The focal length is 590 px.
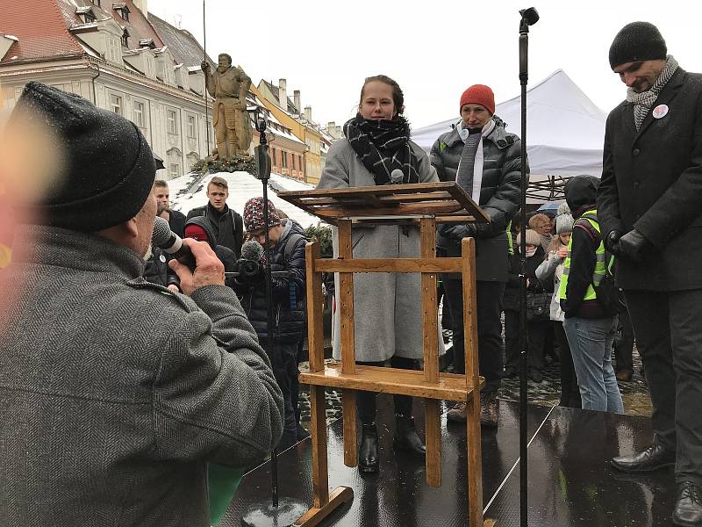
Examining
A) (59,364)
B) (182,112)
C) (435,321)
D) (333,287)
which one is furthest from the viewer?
(182,112)

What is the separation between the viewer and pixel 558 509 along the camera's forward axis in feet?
8.32

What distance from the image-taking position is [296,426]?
13.9 ft

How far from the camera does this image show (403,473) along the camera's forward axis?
9.54 feet

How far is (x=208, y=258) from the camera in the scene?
57.0 inches

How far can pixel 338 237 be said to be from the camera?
2713mm

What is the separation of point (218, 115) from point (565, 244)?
1116 cm

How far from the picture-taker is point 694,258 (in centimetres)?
252

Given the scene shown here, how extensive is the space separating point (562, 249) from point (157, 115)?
28.9 meters

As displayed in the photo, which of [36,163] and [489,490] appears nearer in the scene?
[36,163]

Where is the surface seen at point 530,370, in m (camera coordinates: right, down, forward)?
(1.92, 1.14, 6.34)

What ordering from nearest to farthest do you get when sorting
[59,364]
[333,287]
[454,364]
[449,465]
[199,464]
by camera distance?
[59,364] → [199,464] → [449,465] → [454,364] → [333,287]

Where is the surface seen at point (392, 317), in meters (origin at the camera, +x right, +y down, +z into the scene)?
(0.21, 0.27, 2.92)

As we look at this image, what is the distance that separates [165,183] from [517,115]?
18.4 ft

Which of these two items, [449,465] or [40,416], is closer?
[40,416]

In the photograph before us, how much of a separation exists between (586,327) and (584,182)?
990 millimetres

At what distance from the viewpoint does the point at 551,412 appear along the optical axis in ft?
12.4

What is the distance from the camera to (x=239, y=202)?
477 inches

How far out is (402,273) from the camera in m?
2.96

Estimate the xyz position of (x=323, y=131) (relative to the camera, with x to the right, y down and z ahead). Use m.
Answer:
(-3.21, -15.36, 68.88)

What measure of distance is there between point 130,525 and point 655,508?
229cm

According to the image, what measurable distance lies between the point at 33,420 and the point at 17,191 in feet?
1.35

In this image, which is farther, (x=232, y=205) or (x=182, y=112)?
(x=182, y=112)
